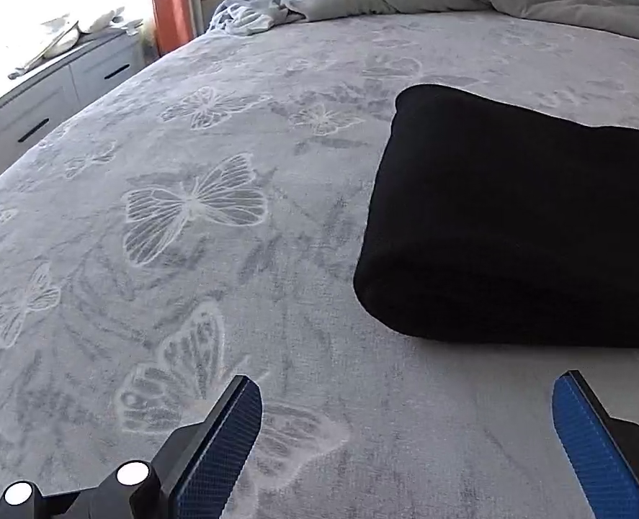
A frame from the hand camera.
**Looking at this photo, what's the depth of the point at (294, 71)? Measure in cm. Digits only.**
54.6

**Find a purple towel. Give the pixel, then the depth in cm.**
not visible

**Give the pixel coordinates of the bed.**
(190, 285)

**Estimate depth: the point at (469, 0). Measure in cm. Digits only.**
83.2

